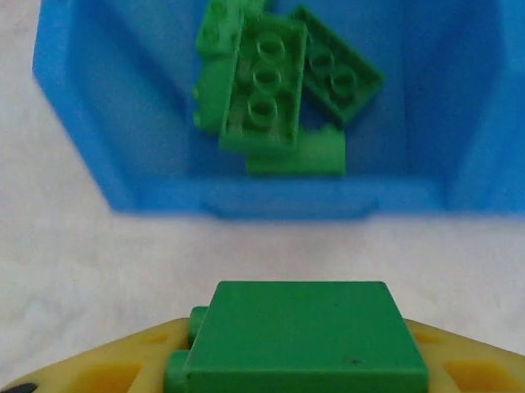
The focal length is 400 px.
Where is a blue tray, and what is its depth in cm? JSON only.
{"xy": [495, 102], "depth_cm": 12.0}
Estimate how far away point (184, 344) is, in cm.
7.9
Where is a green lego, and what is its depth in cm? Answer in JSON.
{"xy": [287, 356], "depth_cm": 6.4}
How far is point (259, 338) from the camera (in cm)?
6.9
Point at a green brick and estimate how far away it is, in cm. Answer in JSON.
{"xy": [260, 122], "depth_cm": 16.9}
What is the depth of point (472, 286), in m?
0.206
